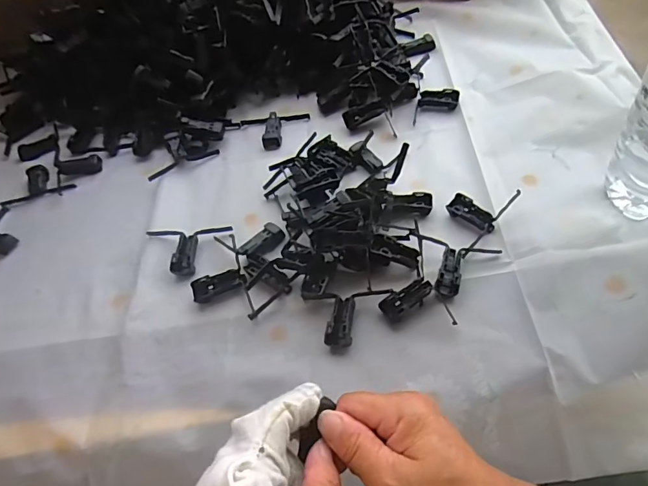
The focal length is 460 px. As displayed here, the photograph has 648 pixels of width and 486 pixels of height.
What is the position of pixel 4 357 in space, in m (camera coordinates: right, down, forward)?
(-0.283, 0.102, 0.439)

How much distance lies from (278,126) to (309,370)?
300mm

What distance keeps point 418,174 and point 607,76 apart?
24.9 centimetres

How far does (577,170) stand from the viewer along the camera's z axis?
44.2cm

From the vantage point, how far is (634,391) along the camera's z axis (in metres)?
0.33

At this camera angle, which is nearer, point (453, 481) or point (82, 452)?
point (453, 481)

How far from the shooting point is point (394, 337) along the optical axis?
385mm

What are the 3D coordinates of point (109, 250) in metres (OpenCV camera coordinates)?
(-0.218, 0.008, 0.495)

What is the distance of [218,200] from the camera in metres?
0.51

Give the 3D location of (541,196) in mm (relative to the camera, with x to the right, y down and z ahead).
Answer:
(213, -45, 432)

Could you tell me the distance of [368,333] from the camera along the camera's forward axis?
39.2 cm

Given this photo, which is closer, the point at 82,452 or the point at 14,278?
the point at 82,452

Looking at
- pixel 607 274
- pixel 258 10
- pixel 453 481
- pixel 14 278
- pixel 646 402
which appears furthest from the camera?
pixel 258 10

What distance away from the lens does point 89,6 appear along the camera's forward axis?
62.4cm

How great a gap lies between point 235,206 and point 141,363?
182mm

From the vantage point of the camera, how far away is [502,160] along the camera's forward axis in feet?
1.53

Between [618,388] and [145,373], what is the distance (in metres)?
0.38

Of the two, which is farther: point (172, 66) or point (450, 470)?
point (172, 66)

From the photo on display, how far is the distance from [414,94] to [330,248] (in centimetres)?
26.0

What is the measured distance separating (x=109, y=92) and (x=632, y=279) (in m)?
0.61

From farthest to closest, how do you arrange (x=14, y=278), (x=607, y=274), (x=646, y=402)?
(x=14, y=278), (x=607, y=274), (x=646, y=402)

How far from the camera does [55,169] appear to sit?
57.9cm

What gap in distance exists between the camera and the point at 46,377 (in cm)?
41.6
